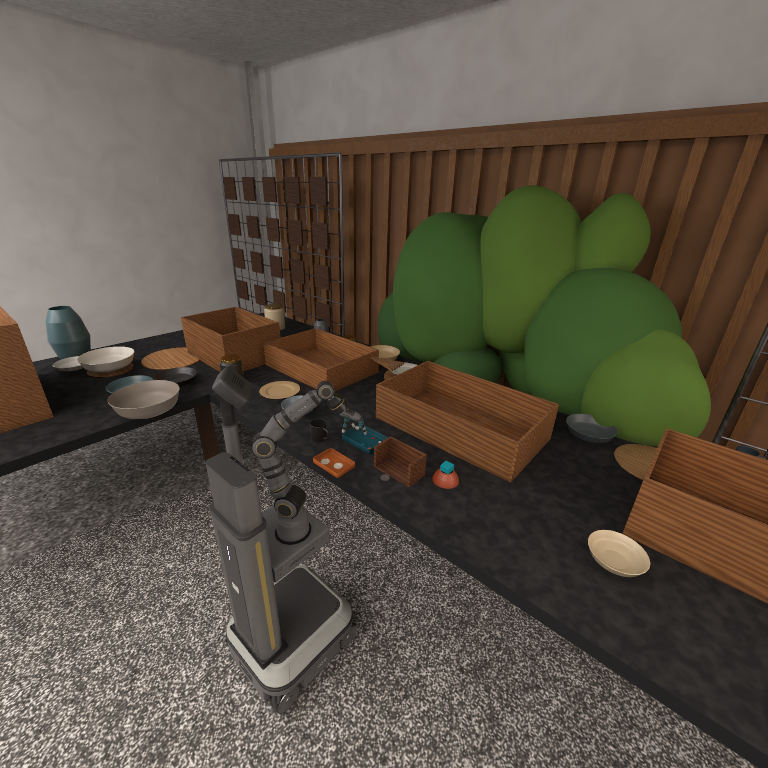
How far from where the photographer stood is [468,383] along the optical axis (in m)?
2.40

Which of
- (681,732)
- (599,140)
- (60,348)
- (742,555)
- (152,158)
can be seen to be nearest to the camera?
(742,555)

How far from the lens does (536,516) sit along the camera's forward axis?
5.387 ft

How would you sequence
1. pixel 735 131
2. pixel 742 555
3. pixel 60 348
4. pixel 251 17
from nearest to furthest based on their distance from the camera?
pixel 742 555 < pixel 735 131 < pixel 60 348 < pixel 251 17

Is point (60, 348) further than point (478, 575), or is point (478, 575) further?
point (60, 348)

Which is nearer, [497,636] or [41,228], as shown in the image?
[497,636]

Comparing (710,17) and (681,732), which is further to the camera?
(710,17)

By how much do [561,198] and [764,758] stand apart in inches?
99.41

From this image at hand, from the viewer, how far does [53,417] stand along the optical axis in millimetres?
2230

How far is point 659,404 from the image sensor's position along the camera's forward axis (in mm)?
2026

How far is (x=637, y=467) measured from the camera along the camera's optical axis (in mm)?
1953

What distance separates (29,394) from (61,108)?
3.55 metres

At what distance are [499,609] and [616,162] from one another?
276.0 centimetres

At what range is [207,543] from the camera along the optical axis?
2.43 meters

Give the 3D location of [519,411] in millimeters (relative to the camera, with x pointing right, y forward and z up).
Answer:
(768, 2233, -156)

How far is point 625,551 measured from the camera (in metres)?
1.47

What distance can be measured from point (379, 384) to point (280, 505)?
36.49 inches

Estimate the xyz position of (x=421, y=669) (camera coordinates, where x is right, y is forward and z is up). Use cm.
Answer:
(17.3, 181.9, -131.8)

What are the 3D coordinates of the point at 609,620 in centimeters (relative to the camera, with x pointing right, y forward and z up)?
(71.2, 124.4, -74.6)

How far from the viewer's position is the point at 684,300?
8.119 ft

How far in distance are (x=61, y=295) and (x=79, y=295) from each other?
16.3 cm

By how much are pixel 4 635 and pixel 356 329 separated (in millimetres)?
3558

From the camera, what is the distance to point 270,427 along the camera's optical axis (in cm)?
146.7
